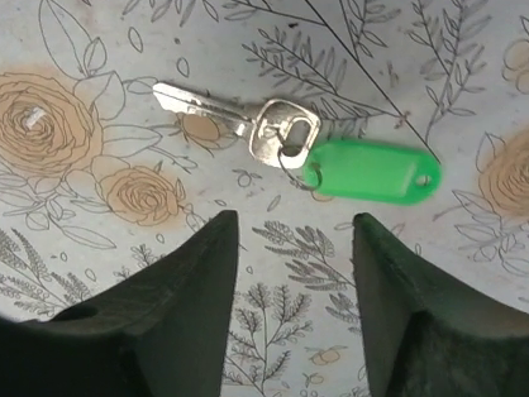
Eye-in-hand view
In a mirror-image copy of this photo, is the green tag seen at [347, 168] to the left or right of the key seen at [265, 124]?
left
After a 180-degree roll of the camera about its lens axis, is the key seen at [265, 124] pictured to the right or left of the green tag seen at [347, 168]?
right
